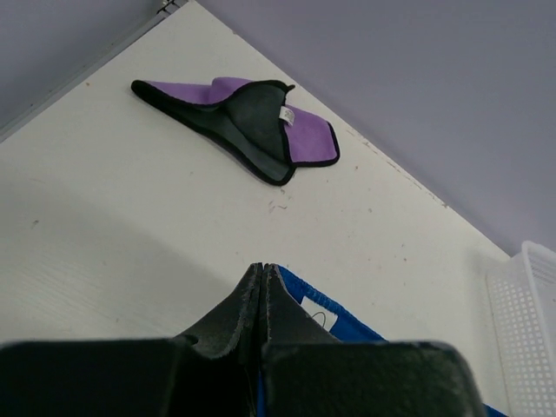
<question>Please tell me the depth of pixel <218, 18> as seen from the camera. Measure in inches. Use a full sentence.</question>
<answer>The distance from the camera to pixel <218, 18> comes out to 24.2 inches.</answer>
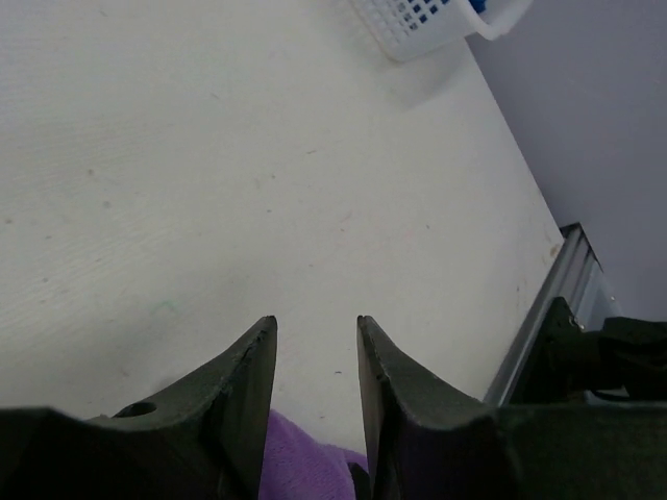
<question>Please tell me the depth of pixel <222, 105> as seen from the camera. Measure in inches. Use a full sentence.</question>
<answer>The distance from the camera to pixel <222, 105> comes out to 10.9 inches.</answer>
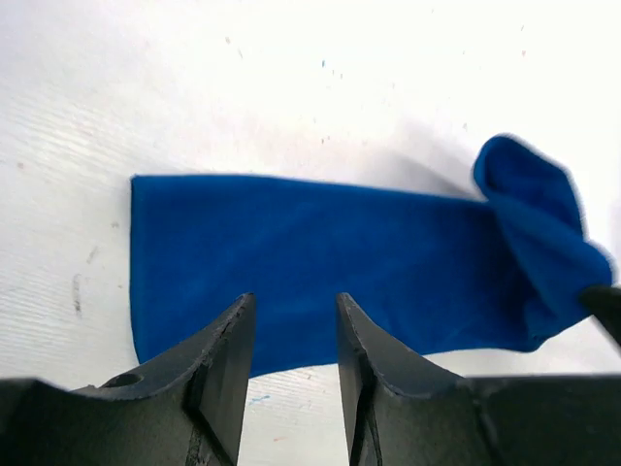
<question>Please tell me the depth of pixel <62, 113> as seen from the camera. Measure in inches. Use a full sentence.</question>
<answer>The distance from the camera to pixel <62, 113> comes out to 9.1 inches.</answer>
